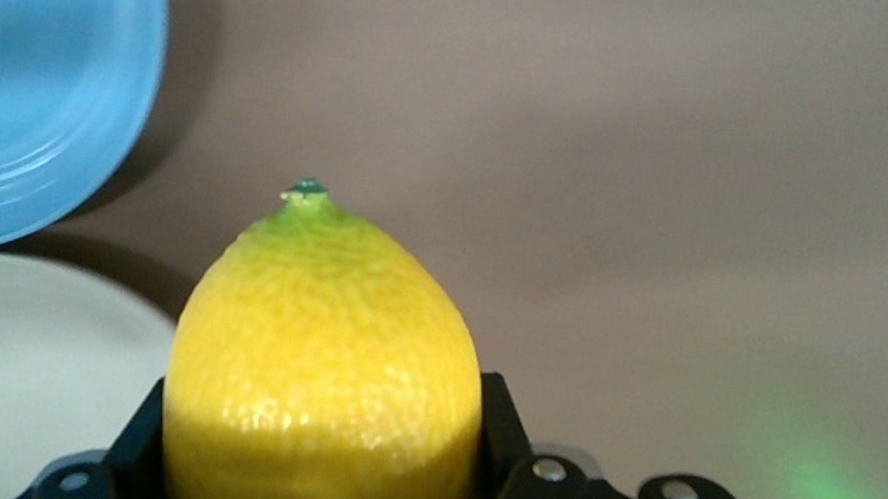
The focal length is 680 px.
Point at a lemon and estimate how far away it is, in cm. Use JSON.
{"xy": [323, 398], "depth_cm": 10.3}
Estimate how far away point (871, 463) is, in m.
0.340
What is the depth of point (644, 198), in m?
0.274
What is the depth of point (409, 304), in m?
0.118
